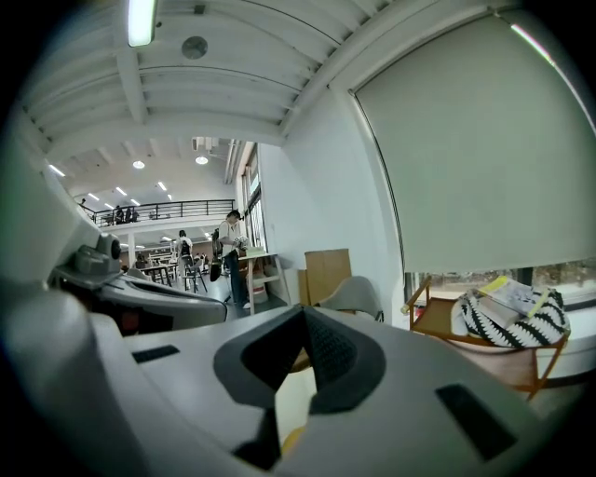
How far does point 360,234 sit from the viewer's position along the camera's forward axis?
3.382ft

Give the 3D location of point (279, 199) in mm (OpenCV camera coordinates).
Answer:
(-392, -623, 2137)

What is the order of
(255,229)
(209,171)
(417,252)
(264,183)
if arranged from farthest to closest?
1. (209,171)
2. (255,229)
3. (264,183)
4. (417,252)

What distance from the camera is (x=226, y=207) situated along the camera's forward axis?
19.278ft

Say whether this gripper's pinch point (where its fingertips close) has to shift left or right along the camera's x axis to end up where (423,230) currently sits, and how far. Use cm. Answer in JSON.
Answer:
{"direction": "right", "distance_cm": 81.9}

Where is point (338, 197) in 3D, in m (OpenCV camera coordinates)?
(0.291, -0.363, 1.181)

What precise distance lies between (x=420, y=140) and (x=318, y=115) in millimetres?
1075

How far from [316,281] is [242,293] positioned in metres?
1.170

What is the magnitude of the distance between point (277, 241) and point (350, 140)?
1.785m

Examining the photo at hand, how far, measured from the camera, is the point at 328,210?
1299mm

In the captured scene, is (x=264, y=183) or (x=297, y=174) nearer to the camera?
(x=297, y=174)

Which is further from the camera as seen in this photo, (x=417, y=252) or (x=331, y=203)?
(x=331, y=203)

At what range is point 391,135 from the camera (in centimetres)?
86.3

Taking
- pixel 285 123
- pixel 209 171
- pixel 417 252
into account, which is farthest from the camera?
pixel 209 171

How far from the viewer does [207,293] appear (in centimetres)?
263.9

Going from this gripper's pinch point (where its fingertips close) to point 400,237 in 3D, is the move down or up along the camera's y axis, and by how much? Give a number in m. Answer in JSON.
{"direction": "up", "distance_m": 0.073}

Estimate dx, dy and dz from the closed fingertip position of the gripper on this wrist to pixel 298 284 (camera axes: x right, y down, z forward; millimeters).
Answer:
(-78, 535, 1691)

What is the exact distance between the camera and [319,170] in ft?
4.372

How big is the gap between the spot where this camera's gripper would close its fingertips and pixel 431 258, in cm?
109.4

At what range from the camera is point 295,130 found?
1594 mm

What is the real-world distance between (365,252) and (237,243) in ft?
5.785

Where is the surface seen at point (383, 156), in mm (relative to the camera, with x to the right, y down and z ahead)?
(634, -672, 965)

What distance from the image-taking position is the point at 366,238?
99.0cm

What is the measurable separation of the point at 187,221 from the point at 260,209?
155.48 inches

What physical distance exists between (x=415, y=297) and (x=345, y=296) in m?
0.596

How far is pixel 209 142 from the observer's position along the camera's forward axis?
12.895 ft

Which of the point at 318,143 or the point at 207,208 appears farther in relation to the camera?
the point at 207,208
